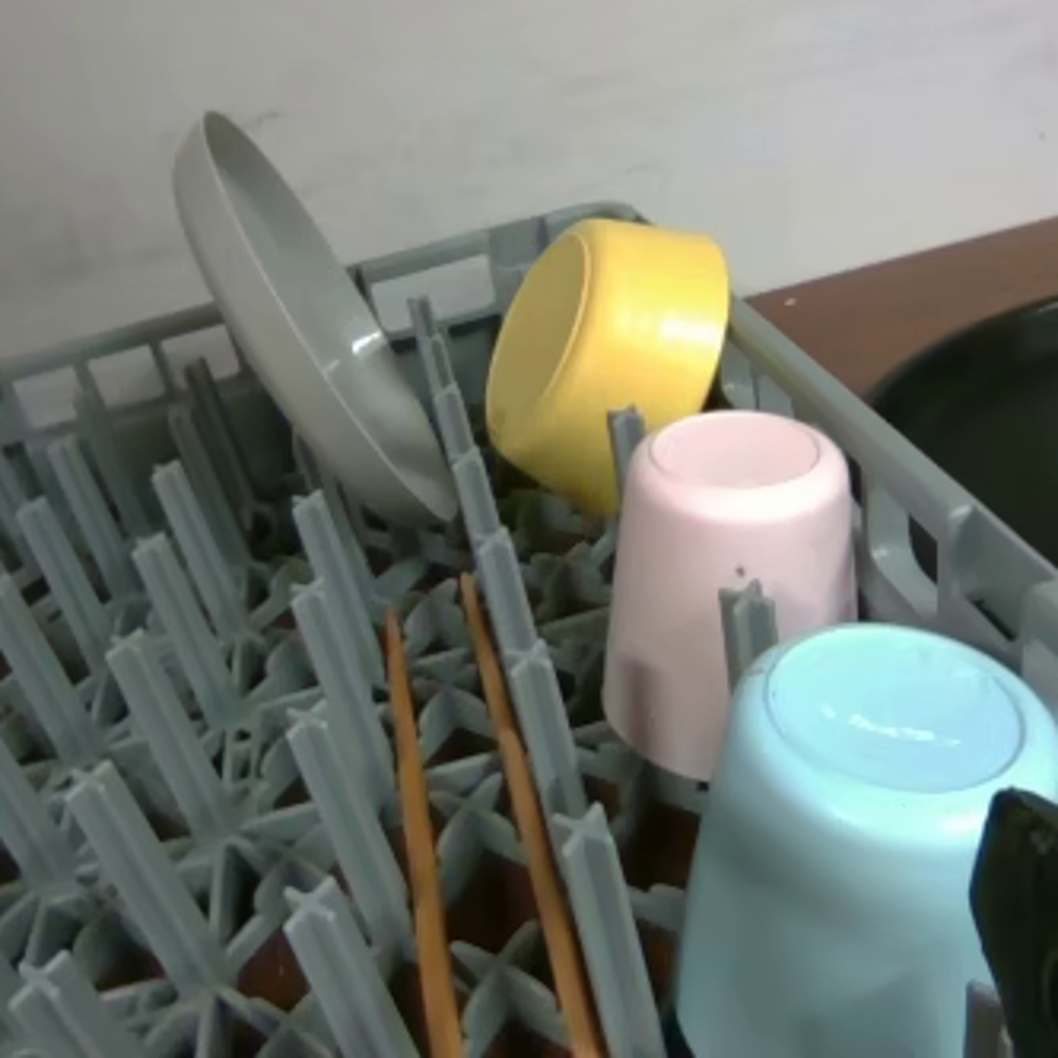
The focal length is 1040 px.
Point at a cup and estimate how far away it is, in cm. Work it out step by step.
Position in the image: (738, 516)
Edges: (613, 585), (853, 608)
Apparent span = sqrt((853 - 613)**2 + (608 - 585)**2) = 241 px
True span ~ 6.3 cm
Distance from the camera = focal length * true span / apparent span = 1040 * 6.3 / 241 = 27.2 cm
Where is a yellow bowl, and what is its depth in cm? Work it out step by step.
Position in the image: (617, 312)
Edges: (537, 479), (674, 232)
Apparent span = sqrt((674 - 537)**2 + (479 - 232)**2) = 282 px
True span ~ 10.5 cm
Distance from the camera = focal length * true span / apparent span = 1040 * 10.5 / 282 = 38.7 cm
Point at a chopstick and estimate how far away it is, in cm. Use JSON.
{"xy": [427, 888], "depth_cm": 27.6}
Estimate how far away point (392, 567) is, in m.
0.42
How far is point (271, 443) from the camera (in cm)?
51.3
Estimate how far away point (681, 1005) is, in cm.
22.4
